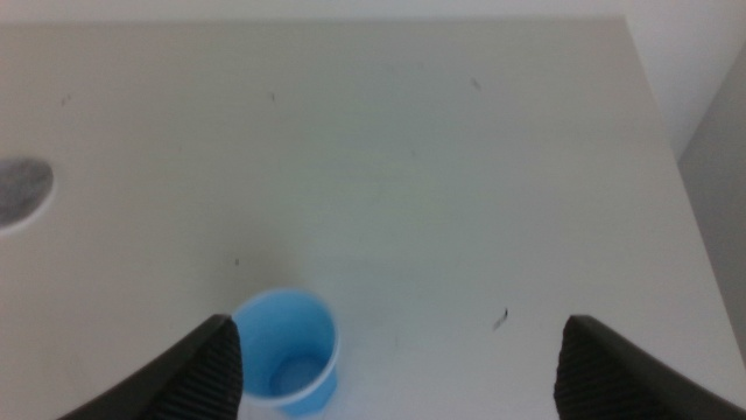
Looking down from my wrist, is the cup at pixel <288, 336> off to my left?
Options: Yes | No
Yes
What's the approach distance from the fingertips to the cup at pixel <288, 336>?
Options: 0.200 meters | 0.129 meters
0.200 meters
